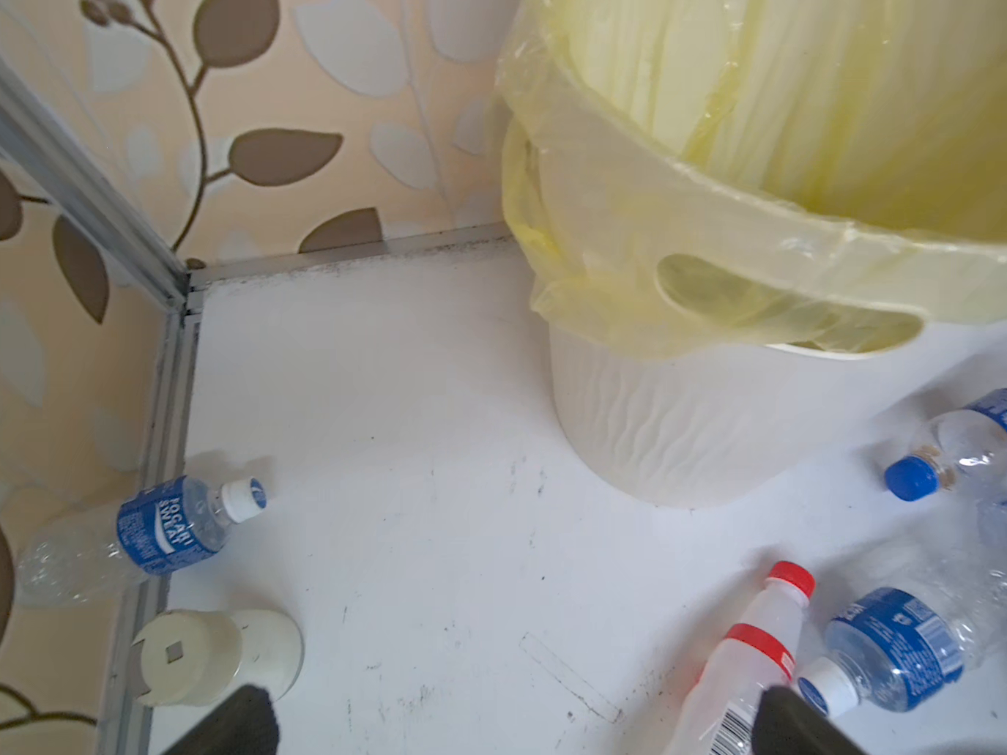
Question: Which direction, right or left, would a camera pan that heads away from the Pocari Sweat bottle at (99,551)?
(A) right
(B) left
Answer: A

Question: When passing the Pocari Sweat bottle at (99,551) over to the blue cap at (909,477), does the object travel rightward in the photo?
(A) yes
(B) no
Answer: A

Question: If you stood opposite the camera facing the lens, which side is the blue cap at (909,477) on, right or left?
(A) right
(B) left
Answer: B

